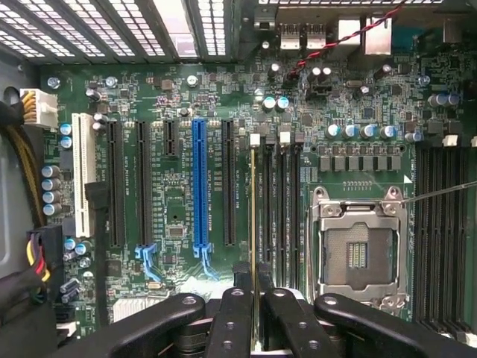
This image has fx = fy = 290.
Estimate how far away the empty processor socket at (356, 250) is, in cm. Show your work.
Real span ≈ 7.3 cm
Endpoints: (310, 250), (407, 250)
Apparent span = 407 − 310 = 97 px
Distance from the camera = focal length × real span / apparent span = 290 × 7.3 / 97 = 21.8 cm
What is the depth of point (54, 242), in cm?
20.4
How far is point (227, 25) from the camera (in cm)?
15.9
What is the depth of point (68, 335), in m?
0.21
